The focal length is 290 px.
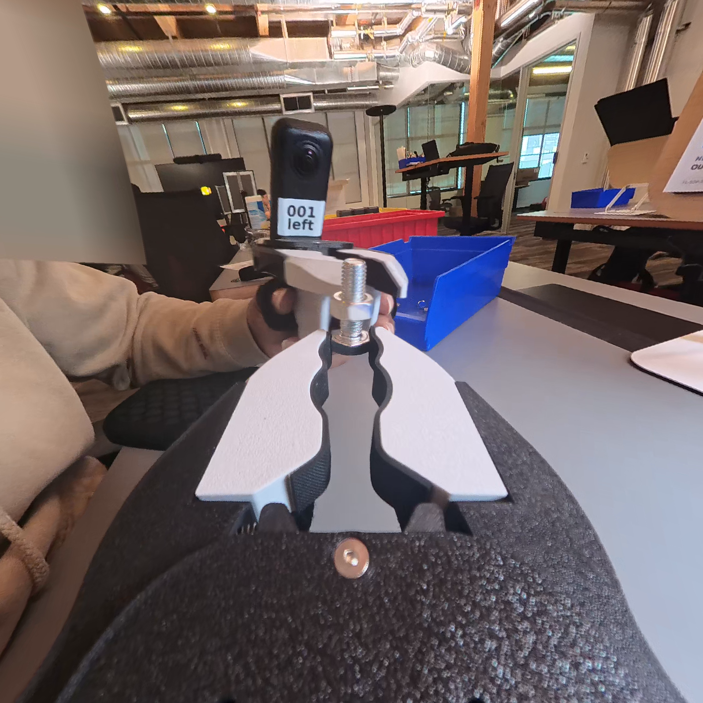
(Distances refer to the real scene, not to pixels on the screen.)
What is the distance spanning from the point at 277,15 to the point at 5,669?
18.792 ft

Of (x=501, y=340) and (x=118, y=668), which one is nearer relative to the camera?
(x=118, y=668)

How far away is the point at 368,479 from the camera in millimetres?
227

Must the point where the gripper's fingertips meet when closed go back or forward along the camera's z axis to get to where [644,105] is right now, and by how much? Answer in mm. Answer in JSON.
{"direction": "forward", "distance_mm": 1204}

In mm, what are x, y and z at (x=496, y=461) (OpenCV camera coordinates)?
(35, 26, 70)

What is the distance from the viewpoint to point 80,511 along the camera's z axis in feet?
0.806

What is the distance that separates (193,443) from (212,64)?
615.4cm

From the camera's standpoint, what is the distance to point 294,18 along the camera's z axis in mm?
3784

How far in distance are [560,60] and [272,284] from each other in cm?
618.7

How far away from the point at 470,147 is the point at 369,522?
366.5 cm

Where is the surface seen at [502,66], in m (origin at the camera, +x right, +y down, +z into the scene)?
(2.399, -4.533, 4.684)

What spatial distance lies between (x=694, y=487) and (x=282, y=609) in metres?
0.285

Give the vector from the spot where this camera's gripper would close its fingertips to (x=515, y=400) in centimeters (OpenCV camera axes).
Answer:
(16.1, 5.6, 14.5)

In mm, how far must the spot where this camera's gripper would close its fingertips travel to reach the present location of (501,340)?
325

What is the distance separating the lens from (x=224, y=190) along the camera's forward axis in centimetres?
314.0

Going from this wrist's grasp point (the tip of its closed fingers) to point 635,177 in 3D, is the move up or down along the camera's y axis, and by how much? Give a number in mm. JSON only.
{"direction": "up", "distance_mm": 917}

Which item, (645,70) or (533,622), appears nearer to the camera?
(533,622)

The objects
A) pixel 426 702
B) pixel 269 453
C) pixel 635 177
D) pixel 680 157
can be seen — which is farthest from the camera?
pixel 635 177

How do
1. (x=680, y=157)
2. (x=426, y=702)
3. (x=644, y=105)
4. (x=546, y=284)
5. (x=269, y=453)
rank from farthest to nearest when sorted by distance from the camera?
(x=644, y=105) > (x=546, y=284) > (x=680, y=157) > (x=269, y=453) > (x=426, y=702)

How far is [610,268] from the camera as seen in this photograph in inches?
71.44

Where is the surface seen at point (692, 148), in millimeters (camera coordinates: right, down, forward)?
(313, -186, 270)

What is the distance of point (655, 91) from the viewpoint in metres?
1.282

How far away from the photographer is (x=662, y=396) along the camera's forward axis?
0.897ft

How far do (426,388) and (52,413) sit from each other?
0.293m

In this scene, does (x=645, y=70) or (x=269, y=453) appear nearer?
(x=269, y=453)

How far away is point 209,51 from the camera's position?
3997 mm

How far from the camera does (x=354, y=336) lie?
123 mm
